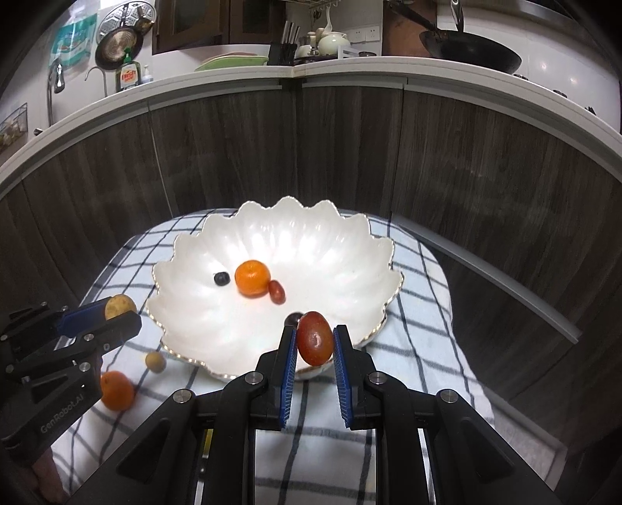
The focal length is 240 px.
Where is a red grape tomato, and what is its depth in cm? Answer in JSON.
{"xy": [315, 339], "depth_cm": 11.0}
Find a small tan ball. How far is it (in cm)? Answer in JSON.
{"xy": [156, 361], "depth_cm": 20.5}
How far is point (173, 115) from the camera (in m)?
0.435
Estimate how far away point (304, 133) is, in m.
0.681
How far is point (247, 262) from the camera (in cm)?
28.9
